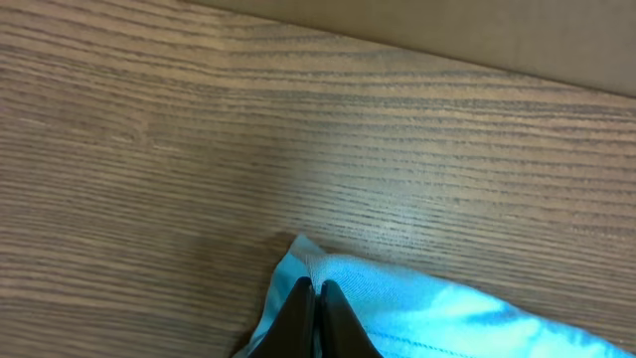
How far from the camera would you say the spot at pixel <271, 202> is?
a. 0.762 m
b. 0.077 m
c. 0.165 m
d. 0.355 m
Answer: c.
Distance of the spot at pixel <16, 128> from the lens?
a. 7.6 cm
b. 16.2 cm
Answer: b.
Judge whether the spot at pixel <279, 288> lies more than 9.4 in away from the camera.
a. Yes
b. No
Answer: b.
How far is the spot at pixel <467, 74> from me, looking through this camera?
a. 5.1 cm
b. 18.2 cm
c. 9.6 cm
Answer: b.
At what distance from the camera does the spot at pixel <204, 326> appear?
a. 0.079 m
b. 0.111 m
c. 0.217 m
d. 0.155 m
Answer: d.
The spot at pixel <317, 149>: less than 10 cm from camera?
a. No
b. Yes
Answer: a.
